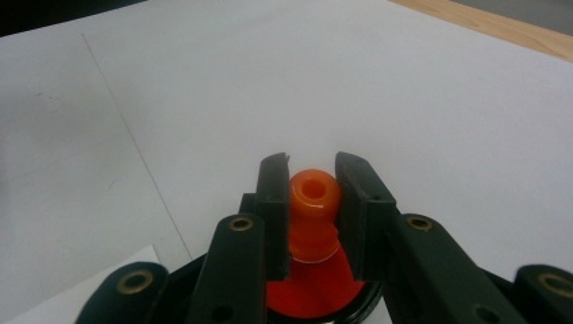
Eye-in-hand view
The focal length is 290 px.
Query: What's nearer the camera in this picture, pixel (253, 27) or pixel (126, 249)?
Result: Pixel (126, 249).
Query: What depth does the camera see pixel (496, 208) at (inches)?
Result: 5.6 in.
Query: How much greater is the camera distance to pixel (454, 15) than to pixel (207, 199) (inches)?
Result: 6.8 in.
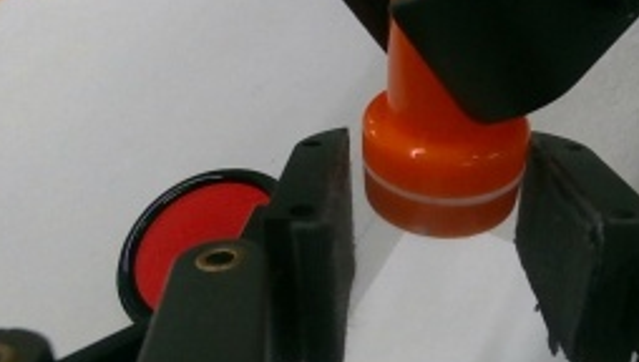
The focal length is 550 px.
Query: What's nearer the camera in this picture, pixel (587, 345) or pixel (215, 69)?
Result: Pixel (587, 345).
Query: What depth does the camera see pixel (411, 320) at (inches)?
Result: 6.7 in.
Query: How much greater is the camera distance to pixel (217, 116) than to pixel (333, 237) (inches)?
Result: 6.7 in.
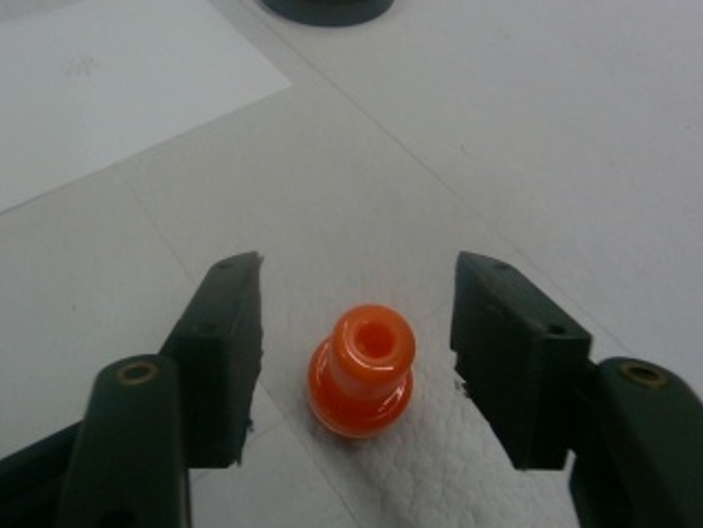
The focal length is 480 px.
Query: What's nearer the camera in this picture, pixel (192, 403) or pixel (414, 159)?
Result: Pixel (192, 403).
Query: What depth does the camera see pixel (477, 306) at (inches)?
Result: 3.6 in.
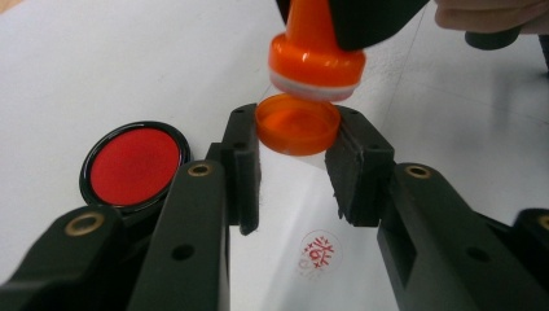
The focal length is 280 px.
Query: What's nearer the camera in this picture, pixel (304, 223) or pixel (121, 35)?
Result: Pixel (304, 223).
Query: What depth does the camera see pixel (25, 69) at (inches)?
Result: 9.5 in.
